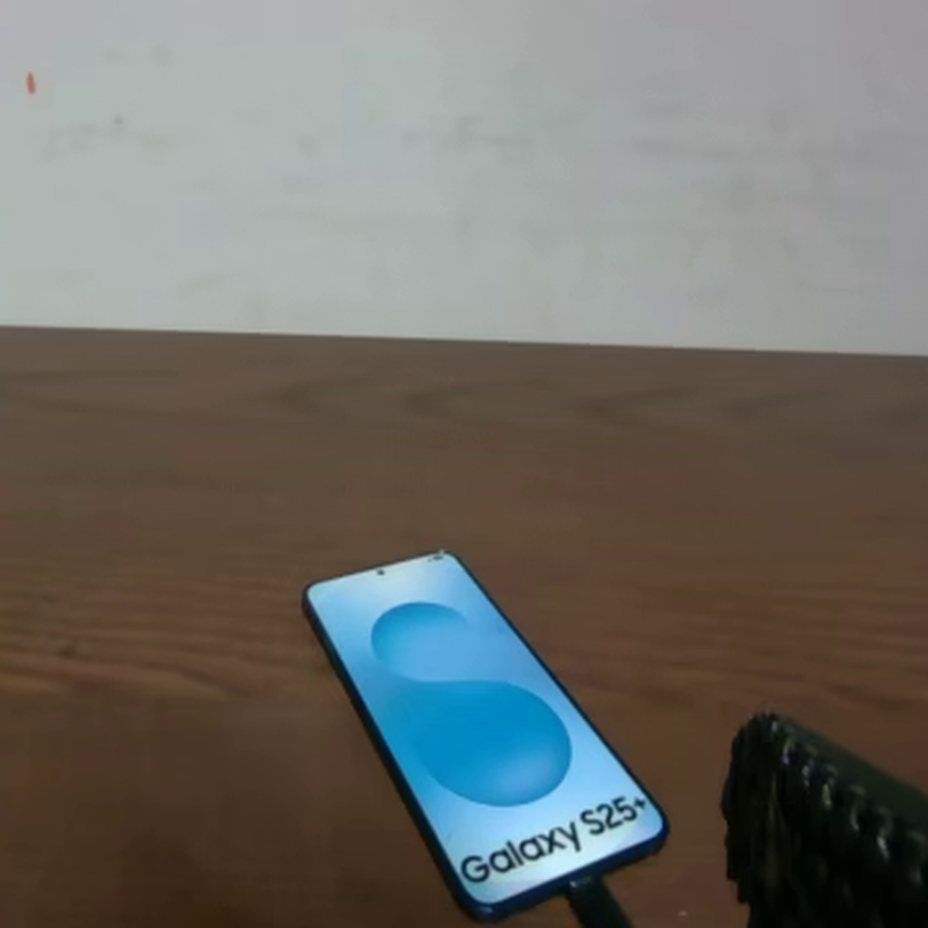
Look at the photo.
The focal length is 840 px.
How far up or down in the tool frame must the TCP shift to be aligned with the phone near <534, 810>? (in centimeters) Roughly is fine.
14 down
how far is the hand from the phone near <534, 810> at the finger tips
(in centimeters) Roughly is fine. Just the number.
20
